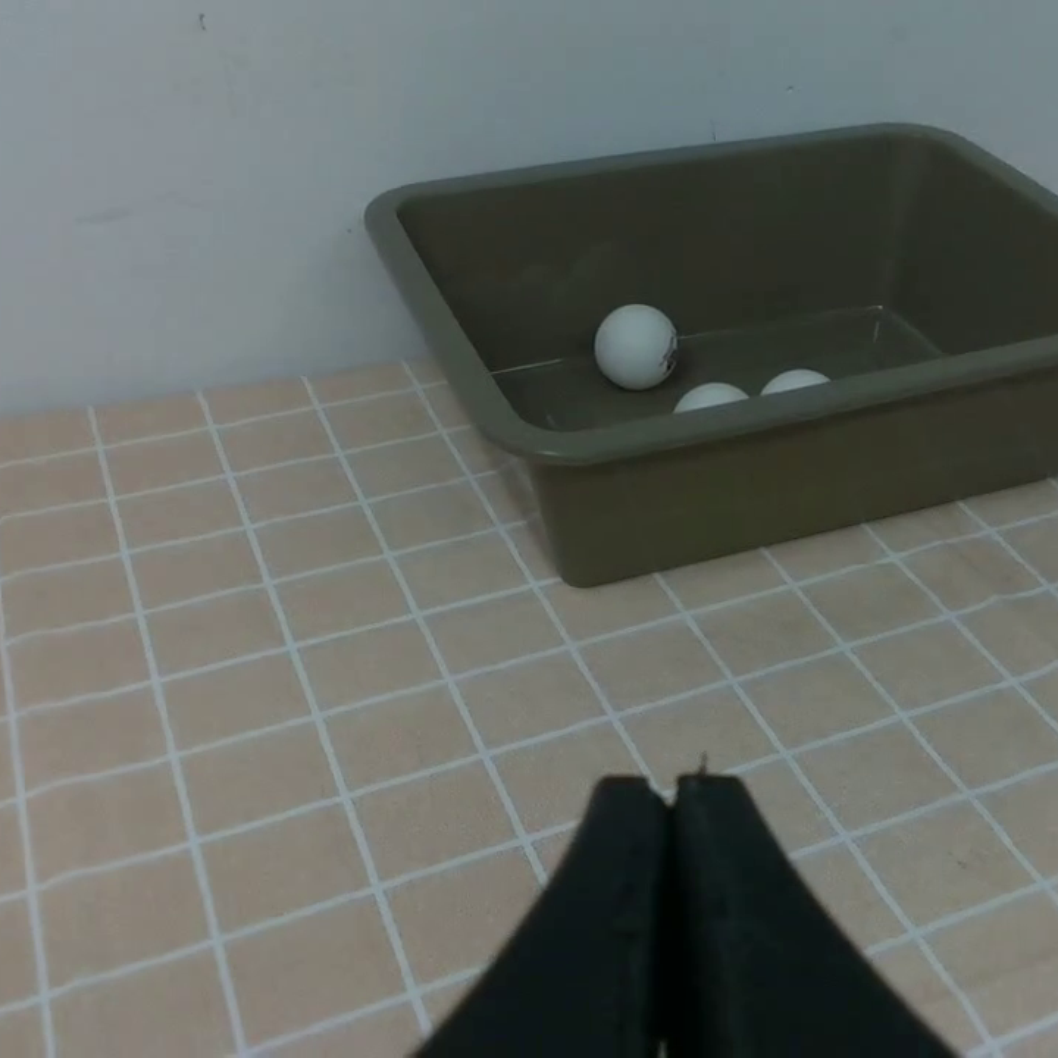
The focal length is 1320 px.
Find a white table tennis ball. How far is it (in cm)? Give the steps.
Position in the image: (632, 343)
Opposite edges: (635, 304), (635, 388)
Span in the image = 388 − 304 = 84 px
Physical span ≈ 3.9 cm
Depth = focal length × physical span ÷ span in the image = 1320 × 3.9 ÷ 84 = 61.3 cm
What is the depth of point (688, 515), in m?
0.51
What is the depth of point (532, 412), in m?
0.62
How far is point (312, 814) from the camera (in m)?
0.43
